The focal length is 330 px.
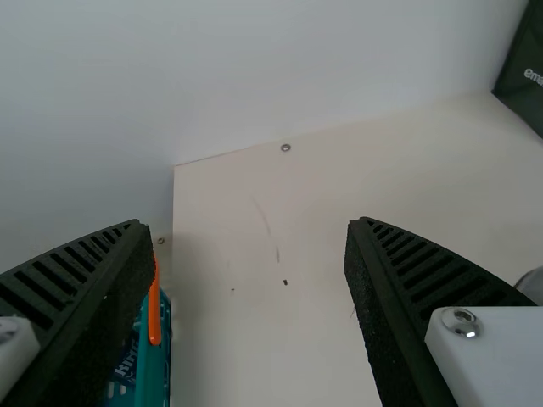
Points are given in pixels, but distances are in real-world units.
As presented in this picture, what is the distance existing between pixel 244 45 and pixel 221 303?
295 mm

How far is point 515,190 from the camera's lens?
1.246ft

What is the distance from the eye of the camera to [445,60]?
441 millimetres

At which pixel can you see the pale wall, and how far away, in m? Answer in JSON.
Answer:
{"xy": [254, 68], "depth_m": 0.407}

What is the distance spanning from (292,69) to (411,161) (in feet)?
0.64

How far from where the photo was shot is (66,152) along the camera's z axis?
450 mm

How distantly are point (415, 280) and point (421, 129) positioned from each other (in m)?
0.43

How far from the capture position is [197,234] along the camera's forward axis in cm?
41.9

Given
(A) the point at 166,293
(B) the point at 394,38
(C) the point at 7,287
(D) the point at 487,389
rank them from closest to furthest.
(D) the point at 487,389, (C) the point at 7,287, (A) the point at 166,293, (B) the point at 394,38

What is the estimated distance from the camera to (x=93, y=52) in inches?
14.26

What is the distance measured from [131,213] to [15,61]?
0.886 ft

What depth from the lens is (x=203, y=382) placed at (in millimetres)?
312

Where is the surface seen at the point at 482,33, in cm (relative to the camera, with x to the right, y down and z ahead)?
(27.1, -21.2, 42.0)

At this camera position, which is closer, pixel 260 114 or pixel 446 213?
pixel 446 213

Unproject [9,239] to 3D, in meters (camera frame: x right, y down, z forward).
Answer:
(-0.435, 0.068, 0.543)

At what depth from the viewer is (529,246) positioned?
338 millimetres

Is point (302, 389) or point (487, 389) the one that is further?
point (302, 389)

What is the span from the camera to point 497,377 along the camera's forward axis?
0.183 feet
